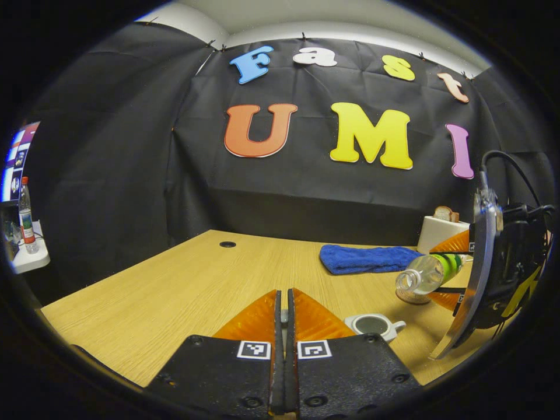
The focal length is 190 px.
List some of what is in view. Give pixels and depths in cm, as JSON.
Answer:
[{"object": "bench", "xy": [189, 280], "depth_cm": 31.9}, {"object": "folded blue towel", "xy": [368, 259], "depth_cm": 42.1}, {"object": "white toaster", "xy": [441, 231], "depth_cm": 42.5}, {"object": "round coaster", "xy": [412, 297], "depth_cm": 25.6}, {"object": "teapot", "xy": [374, 324], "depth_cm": 15.0}]

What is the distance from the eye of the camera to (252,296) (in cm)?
29.5

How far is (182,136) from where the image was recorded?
0.71 m

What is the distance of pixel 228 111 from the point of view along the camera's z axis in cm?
72.3

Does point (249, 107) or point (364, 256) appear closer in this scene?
point (364, 256)

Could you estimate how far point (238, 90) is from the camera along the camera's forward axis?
719 mm

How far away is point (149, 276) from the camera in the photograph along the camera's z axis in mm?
296

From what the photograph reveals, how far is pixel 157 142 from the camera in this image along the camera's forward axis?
0.64 meters

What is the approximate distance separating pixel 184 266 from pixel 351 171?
632 mm

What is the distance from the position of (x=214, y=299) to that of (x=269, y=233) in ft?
1.46

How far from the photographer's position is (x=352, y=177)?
63.5cm

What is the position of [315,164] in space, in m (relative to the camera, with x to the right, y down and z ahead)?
(0.130, -0.193, 0.662)

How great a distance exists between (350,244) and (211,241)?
0.50 meters

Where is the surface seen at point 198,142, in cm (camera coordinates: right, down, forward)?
(-36.0, -34.3, 72.0)

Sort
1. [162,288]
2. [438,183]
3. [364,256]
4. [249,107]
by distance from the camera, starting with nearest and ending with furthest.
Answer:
[162,288], [364,256], [438,183], [249,107]

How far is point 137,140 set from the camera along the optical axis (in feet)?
1.80

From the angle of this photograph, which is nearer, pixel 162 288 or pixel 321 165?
pixel 162 288

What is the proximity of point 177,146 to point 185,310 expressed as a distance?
78.9 cm
